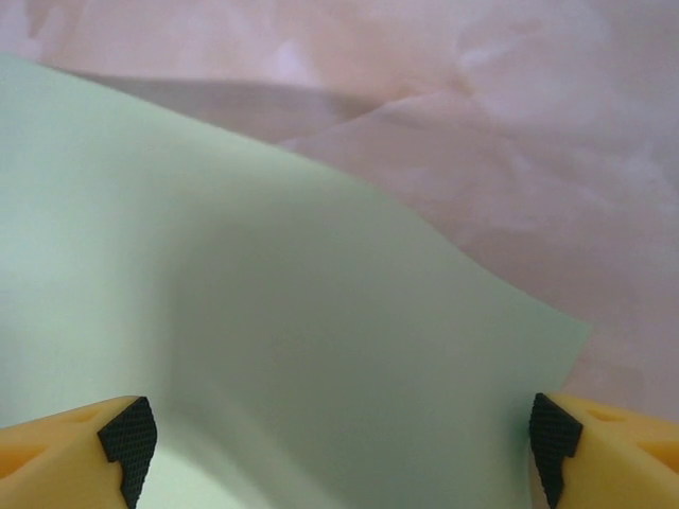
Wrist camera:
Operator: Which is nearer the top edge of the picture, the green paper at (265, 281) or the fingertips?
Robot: The green paper at (265, 281) is closer to the top edge than the fingertips.
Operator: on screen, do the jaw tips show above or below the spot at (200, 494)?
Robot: The jaw tips appear above the spot at (200, 494) in the photo.
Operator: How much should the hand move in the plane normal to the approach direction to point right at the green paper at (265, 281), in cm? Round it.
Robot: Move the gripper 2 cm left and 2 cm up.
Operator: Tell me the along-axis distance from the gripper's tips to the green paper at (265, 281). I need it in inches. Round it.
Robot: Roughly 1 in ahead of the tips.
